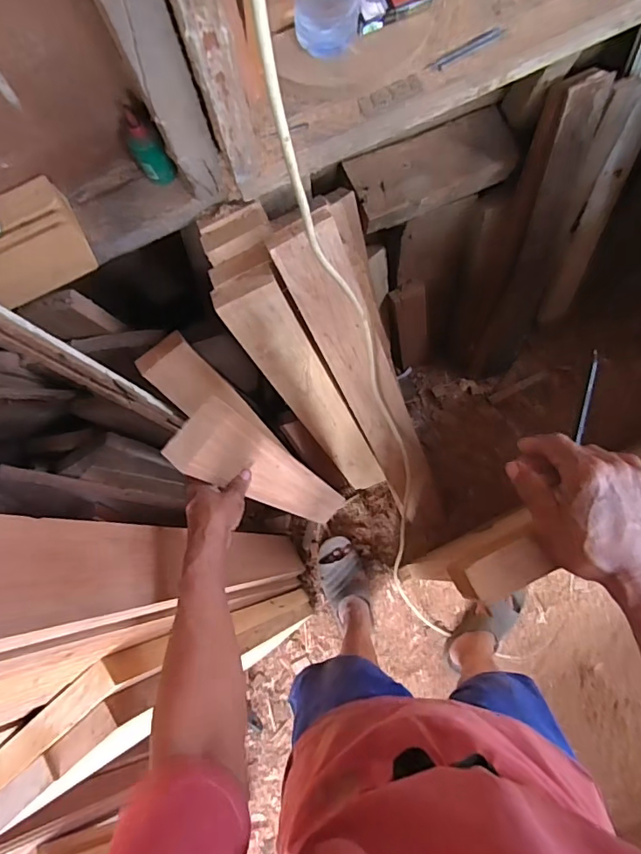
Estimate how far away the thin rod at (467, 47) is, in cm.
60.7
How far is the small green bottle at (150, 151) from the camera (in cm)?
58.5
